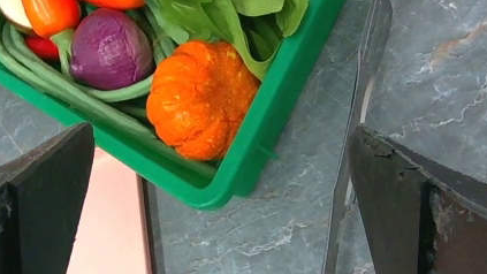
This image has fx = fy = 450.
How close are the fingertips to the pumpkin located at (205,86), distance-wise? approximately 127 millimetres
